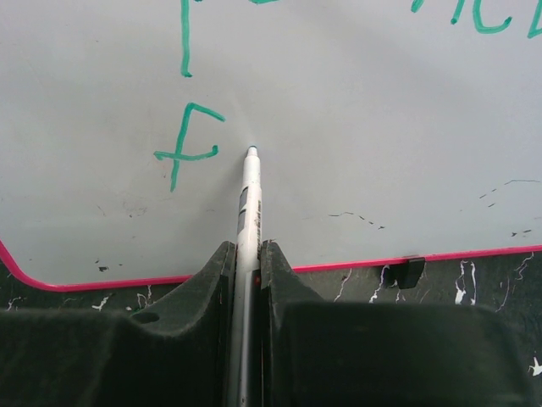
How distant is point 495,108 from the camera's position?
0.190 metres

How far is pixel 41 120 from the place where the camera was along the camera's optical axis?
16.0cm

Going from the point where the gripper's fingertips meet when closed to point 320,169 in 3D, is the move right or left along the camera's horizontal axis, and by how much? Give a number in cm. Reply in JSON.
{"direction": "right", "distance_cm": 3.6}

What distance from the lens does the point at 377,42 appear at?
6.19 inches

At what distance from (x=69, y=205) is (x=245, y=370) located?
0.147 metres

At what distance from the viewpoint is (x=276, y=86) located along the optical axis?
0.540ft

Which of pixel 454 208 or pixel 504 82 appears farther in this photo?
pixel 454 208

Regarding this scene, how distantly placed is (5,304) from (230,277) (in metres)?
0.226

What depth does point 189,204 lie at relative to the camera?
0.205 m

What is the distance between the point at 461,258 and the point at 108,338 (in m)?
0.322

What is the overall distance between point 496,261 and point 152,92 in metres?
0.301

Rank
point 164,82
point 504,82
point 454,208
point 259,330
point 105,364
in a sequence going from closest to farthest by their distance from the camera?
point 105,364 → point 259,330 → point 164,82 → point 504,82 → point 454,208

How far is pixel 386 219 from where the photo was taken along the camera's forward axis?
237 millimetres

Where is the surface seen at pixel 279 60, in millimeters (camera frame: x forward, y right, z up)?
(157, 3, 61)

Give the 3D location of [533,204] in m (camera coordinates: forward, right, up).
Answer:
(0.247, 0.178, -0.001)

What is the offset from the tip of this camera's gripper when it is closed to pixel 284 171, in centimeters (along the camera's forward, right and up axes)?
(5.0, 1.6, 3.6)

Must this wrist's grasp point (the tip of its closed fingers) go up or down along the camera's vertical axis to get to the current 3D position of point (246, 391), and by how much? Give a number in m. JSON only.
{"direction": "down", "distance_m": 0.027}

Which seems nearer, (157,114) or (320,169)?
(157,114)

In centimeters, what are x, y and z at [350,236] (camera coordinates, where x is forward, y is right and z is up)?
(24.3, 5.2, -2.2)

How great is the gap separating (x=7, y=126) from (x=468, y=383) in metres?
0.192

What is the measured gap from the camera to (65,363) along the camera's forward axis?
3.1 cm

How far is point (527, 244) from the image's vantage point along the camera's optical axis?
0.911ft

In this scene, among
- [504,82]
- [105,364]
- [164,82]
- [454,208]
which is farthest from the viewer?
[454,208]

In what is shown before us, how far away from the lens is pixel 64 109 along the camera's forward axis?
0.158m

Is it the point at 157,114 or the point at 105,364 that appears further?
the point at 157,114

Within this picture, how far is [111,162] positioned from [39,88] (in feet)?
0.143

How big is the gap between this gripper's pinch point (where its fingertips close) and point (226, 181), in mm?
60
